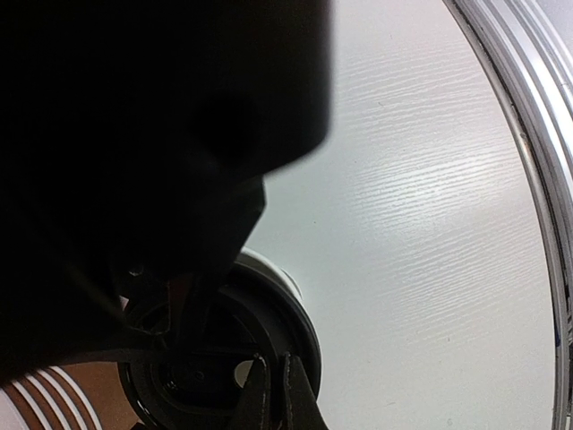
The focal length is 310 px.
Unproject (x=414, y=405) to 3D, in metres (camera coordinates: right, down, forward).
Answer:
(0.107, 0.152, 0.188)

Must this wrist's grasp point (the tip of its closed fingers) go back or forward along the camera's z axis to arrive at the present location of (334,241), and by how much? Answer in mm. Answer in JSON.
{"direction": "forward", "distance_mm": 123}

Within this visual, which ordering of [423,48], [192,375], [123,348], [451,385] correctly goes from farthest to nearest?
[423,48] → [451,385] → [192,375] → [123,348]

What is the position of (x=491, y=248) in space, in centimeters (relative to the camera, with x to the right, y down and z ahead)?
(16.4, 3.0, 19.3)

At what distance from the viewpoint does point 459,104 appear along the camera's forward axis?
21.0cm

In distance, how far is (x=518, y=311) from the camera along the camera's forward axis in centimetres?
18.2

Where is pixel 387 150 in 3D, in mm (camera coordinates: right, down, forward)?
(82, -45, 217)

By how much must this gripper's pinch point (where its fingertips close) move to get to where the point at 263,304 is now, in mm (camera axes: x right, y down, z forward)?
(-5, -19, 13)

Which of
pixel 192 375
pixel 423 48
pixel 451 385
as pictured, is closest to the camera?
pixel 192 375

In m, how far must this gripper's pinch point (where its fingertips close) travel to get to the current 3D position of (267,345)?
0.008

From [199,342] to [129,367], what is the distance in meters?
0.035

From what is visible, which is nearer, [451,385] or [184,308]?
[184,308]

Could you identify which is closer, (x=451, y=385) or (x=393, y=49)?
(x=451, y=385)

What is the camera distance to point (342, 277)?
0.212m

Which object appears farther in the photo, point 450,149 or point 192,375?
point 450,149

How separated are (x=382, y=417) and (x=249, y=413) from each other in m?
0.195

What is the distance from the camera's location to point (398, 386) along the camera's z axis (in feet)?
0.633

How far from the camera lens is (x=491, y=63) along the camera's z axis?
0.210 m

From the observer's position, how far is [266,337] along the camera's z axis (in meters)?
0.096

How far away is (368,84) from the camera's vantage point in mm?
226

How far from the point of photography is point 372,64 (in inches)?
8.94

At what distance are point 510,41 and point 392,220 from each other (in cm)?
21.4

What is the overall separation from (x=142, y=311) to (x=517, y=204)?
263mm

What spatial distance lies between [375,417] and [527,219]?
199 mm

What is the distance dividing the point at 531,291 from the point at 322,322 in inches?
6.92

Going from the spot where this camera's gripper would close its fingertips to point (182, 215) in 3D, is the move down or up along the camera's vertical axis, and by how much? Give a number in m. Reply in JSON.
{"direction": "up", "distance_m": 0.052}

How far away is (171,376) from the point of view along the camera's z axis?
0.098 meters
